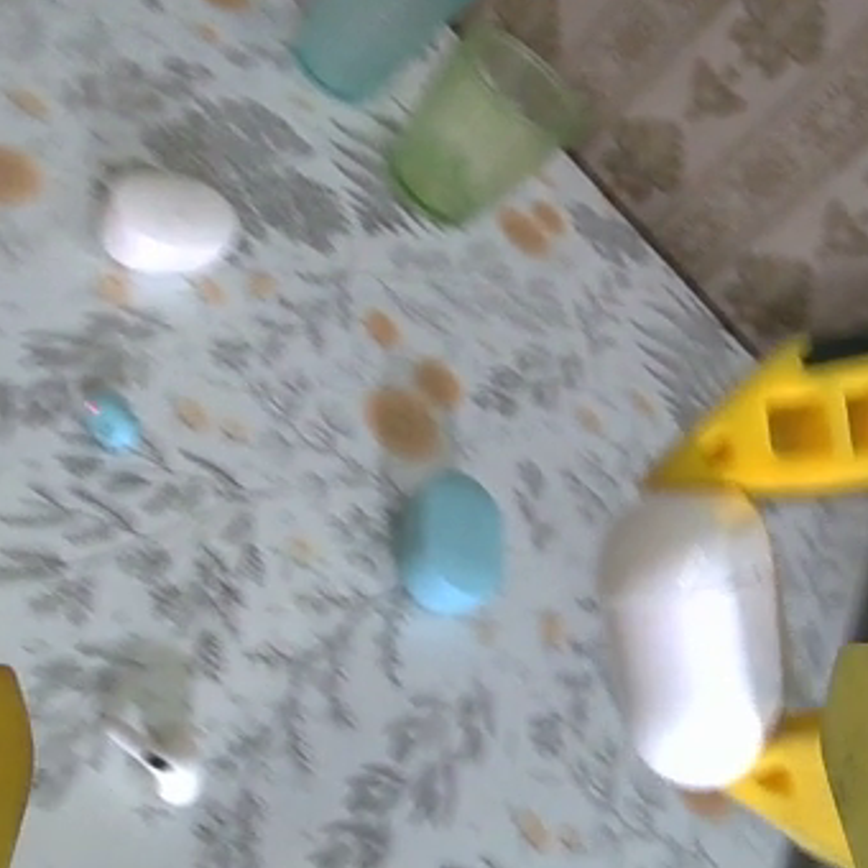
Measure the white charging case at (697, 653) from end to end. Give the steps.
Real size ≈ 4.4 cm
Edges: (675, 492), (717, 788)
Apparent size = √((717 - 675)² + (788 - 492)²) = 299 px
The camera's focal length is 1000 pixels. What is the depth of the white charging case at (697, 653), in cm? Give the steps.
Distance from the camera = focal length × real size / apparent size = 1000 × 4.4 / 299 = 14.7 cm
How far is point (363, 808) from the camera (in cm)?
33.4
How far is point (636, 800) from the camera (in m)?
0.41
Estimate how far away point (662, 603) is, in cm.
14.6
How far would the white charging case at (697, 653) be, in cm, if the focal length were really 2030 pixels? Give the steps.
Distance from the camera = focal length × real size / apparent size = 2030 × 4.4 / 299 = 29.9 cm
